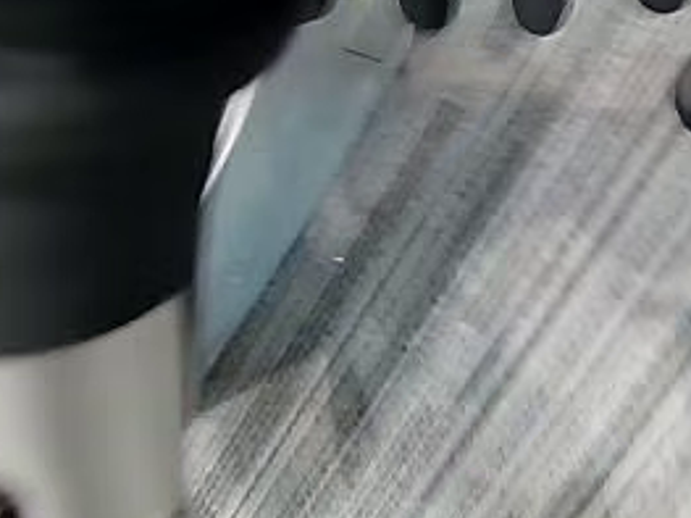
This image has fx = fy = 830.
I'm trying to tell which is farther from the camera, the surface at (358, 67) or the surface at (208, 164). -> surface at (358, 67)
Next, the distance between the surface at (358, 67) and the surface at (316, 293). In centimetres, please. Just the number. -> 19.8
Would you say the surface at (119, 319) lies more than 3.6 cm from where the camera is? -> Yes.
How far off is the surface at (413, 301) from the surface at (390, 80)? In centimetres, please. Just the number. -> 16.7
Measure how far the surface at (208, 164) and the surface at (119, 319) are from each other. In centimetres, please. Just the number. -> 1.5
From where this photo was taken, how far away is the surface at (413, 301)? In centimetres, please. Just the number. -> 63.5
